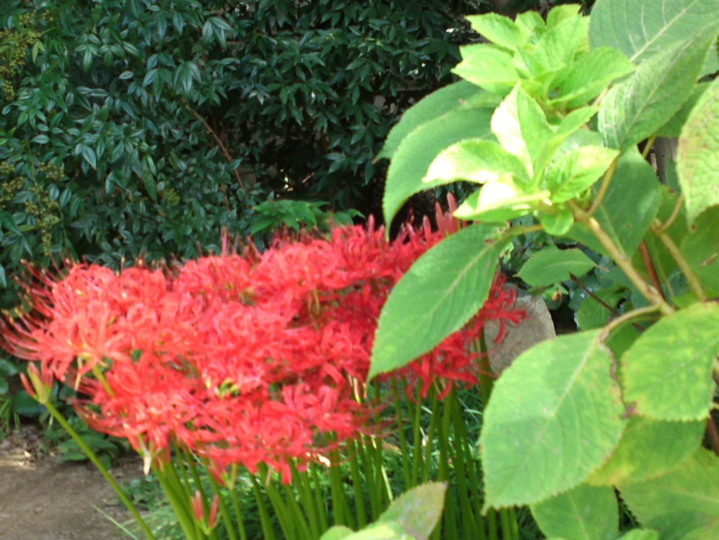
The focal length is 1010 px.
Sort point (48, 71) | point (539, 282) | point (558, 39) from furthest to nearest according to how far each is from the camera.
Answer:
point (48, 71) > point (539, 282) > point (558, 39)

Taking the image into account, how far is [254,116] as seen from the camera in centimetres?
473

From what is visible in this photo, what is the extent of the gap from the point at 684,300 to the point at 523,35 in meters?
0.34

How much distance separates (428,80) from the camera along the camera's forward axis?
472cm

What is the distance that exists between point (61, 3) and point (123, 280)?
10.2ft

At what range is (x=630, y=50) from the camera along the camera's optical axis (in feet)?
3.70

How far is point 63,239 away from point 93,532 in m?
1.19

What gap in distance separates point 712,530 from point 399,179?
20.9 inches

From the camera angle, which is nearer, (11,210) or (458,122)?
(458,122)

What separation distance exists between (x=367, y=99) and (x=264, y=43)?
541 mm

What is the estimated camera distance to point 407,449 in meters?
1.76

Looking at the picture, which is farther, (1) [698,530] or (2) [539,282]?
(2) [539,282]

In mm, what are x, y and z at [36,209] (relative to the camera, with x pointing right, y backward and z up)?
(-1316, -4041, 244)

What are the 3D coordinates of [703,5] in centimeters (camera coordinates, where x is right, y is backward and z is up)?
(38, -111, 29)

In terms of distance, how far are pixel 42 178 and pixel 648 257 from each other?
3.31 m

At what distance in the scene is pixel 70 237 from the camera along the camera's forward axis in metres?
4.34

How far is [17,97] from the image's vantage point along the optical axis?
403cm

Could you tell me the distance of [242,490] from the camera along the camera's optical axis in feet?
9.53

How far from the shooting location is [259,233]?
4.24 meters

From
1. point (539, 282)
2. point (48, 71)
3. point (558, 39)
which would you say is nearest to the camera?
point (558, 39)

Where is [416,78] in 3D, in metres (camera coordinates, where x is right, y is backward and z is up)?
(0.27, -4.73, 0.90)

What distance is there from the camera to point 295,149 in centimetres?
499

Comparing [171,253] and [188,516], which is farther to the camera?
[171,253]
